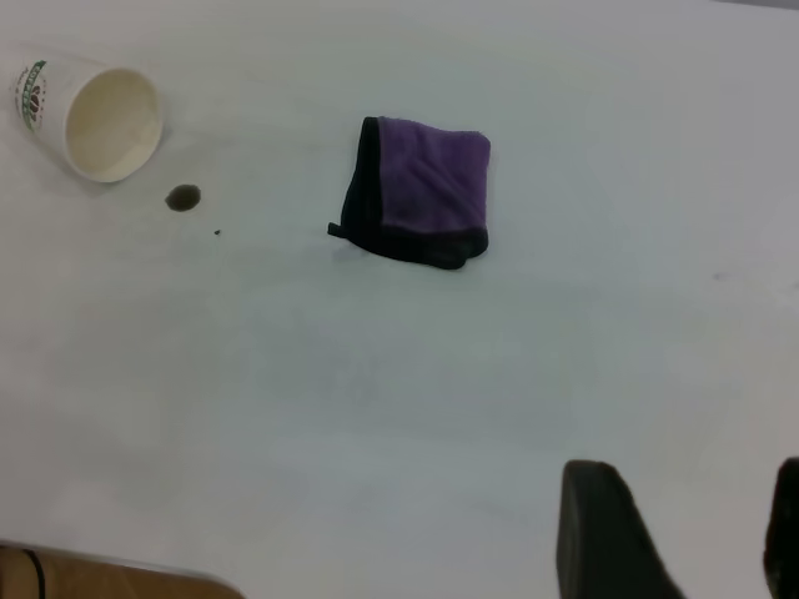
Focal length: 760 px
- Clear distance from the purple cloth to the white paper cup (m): 0.174 meters
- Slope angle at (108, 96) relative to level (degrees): 78°
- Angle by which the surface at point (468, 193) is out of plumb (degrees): 75°
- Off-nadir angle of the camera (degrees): 31°
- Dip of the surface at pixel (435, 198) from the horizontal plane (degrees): 7°
